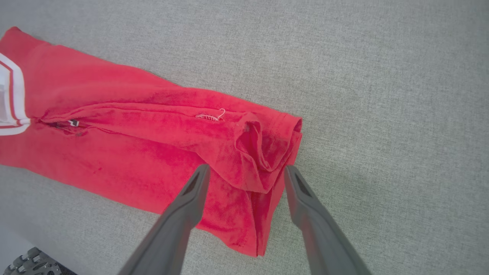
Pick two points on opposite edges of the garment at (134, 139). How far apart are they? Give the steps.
Physical span ≈ 13.2 cm
Edges: (115, 200), (155, 76)
Span in the image = √((155 − 115)² + (200 − 76)²) = 130 px
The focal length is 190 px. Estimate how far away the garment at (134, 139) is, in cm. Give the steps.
Depth = focal length × physical span / span in the image = 190 × 13.2 / 130 = 19.3 cm
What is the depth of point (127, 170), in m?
0.18
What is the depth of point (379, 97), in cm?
17.0
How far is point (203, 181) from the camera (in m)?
0.09
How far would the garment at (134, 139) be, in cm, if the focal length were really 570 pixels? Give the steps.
Depth = focal length × physical span / span in the image = 570 × 13.2 / 130 = 57.9 cm
